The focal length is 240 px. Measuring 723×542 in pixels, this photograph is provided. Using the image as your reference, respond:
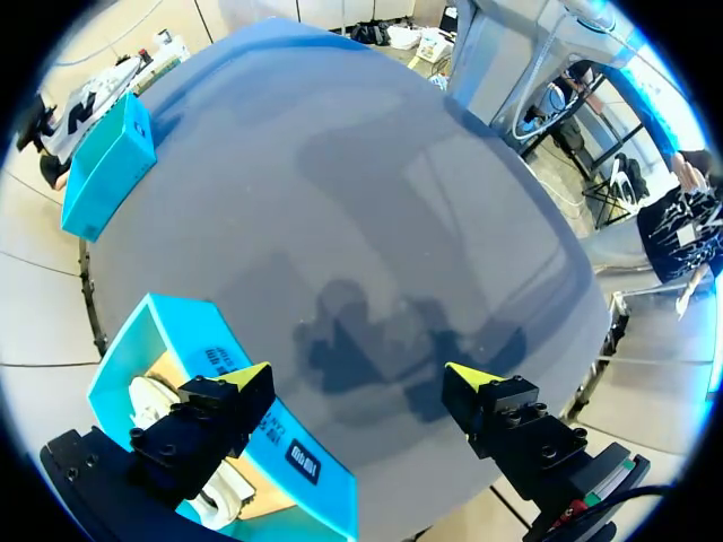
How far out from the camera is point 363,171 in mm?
365

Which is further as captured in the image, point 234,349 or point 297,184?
point 297,184

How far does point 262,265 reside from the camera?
0.34 m

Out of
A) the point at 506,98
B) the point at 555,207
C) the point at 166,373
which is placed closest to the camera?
the point at 166,373

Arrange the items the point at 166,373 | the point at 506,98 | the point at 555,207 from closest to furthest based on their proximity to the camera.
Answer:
the point at 166,373 < the point at 555,207 < the point at 506,98

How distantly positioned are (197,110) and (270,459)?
28.91 inches

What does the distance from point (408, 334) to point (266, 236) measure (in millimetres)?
256

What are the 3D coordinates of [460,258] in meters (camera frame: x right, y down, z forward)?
(0.156, -0.028, 0.346)

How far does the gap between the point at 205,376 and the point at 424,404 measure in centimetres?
29.4

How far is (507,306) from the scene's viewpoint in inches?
13.24

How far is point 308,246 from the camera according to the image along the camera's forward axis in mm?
342

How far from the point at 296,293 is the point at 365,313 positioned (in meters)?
0.10

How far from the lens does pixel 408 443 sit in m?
0.30

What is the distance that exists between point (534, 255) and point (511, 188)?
138 mm

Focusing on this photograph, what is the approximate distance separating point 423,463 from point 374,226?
39.2 centimetres

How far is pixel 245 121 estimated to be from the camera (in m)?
0.38

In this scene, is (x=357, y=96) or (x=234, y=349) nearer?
(x=234, y=349)

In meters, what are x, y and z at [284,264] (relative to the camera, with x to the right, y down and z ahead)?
(-0.110, -0.017, 0.337)

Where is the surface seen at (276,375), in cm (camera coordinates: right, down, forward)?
(-12.0, 14.3, 30.9)

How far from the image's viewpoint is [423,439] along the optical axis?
11.76 inches

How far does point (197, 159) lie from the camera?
366 mm

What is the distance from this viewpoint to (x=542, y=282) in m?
0.34

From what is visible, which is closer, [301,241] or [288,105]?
[301,241]
